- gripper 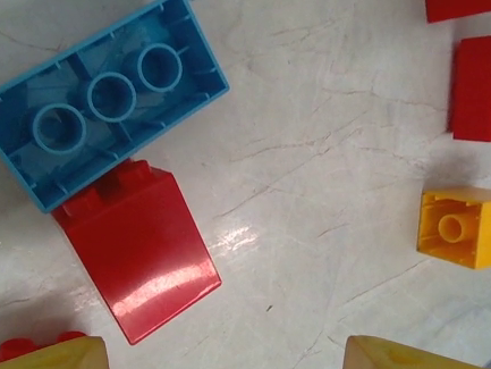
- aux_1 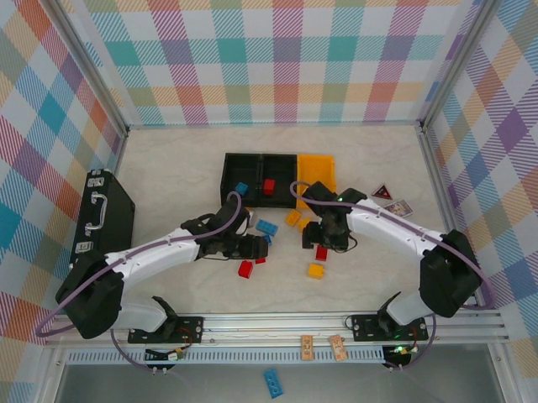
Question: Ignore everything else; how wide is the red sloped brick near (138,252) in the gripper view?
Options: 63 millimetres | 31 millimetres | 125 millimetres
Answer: 31 millimetres

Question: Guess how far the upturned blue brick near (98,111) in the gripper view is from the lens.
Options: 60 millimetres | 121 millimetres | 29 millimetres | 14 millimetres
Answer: 121 millimetres

